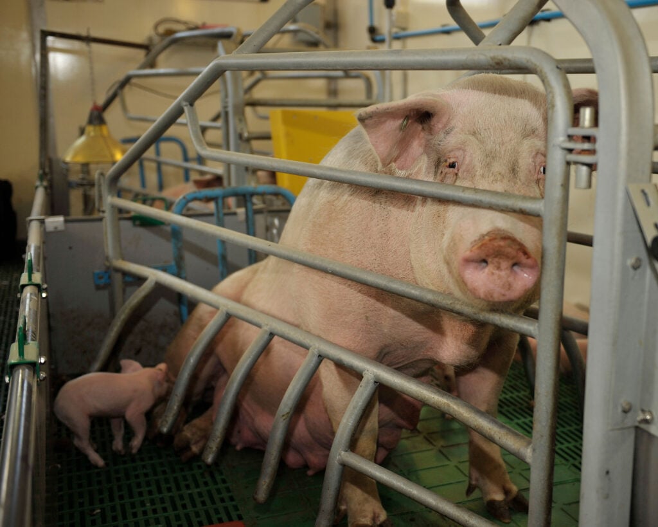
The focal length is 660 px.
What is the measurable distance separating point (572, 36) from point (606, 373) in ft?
10.0

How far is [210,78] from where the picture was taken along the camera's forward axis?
188 cm

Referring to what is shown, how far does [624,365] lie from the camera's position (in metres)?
1.01

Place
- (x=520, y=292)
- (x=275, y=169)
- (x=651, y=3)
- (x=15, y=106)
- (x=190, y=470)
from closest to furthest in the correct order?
1. (x=520, y=292)
2. (x=275, y=169)
3. (x=190, y=470)
4. (x=651, y=3)
5. (x=15, y=106)

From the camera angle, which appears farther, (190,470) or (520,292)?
(190,470)

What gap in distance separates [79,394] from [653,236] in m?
1.91

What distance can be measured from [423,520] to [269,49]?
2.53 m

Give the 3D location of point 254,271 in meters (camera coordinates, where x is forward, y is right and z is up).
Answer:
(2.53, -0.29, -0.03)

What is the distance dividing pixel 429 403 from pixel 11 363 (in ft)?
2.75

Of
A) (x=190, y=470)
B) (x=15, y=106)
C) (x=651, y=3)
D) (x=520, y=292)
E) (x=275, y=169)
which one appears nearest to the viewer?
(x=520, y=292)

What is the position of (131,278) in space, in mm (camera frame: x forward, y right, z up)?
(3027, -909, -71)

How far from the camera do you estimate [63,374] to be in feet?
9.80

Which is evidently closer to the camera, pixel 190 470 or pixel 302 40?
pixel 190 470

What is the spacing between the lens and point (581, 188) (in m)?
1.04

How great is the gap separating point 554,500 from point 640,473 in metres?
1.08

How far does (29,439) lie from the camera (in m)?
1.04

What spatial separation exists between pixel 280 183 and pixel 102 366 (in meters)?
1.55

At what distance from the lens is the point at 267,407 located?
7.52 ft

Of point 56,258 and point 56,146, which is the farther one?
point 56,146

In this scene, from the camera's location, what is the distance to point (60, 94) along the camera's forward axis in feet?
21.3

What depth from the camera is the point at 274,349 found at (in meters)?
2.21

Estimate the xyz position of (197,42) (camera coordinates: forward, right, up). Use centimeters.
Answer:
(680, -136, 228)

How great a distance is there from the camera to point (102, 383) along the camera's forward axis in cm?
228
